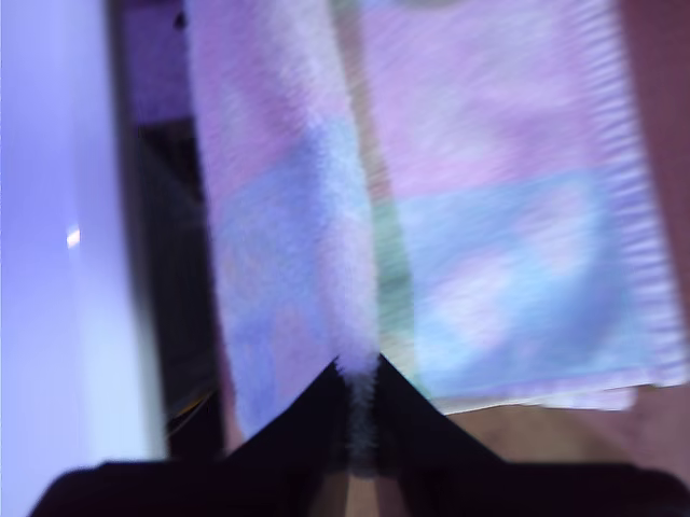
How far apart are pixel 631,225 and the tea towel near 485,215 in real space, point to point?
5.6 cm
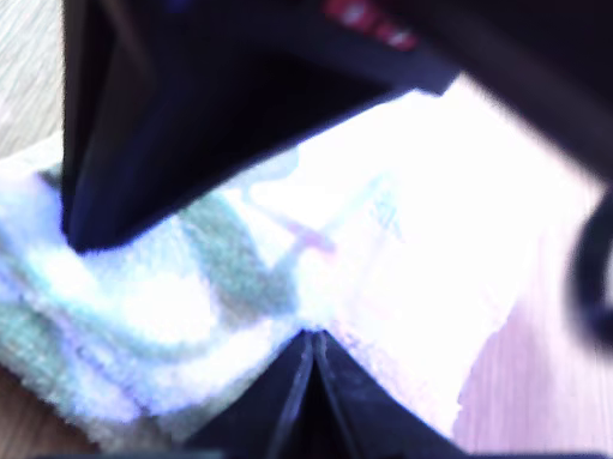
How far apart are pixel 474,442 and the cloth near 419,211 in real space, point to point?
6.8 cm
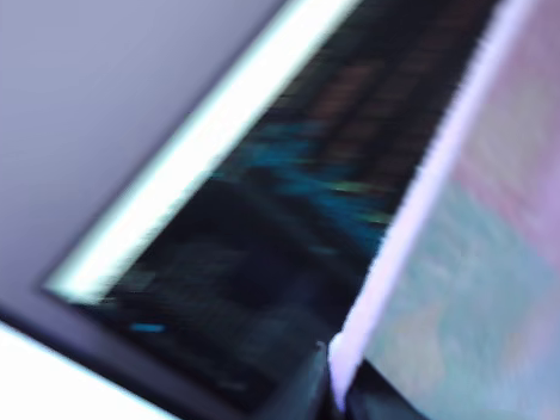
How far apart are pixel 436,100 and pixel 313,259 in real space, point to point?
12.7 cm
